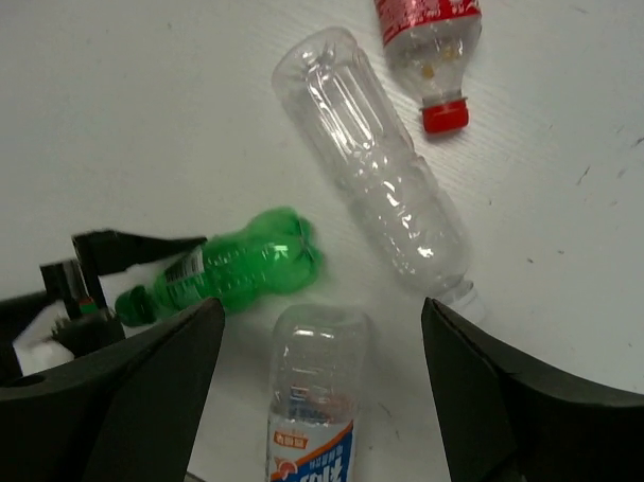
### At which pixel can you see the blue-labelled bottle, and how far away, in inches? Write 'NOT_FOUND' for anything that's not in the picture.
(313,424), 10.9 in

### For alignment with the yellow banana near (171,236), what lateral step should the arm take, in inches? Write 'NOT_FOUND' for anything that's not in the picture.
NOT_FOUND

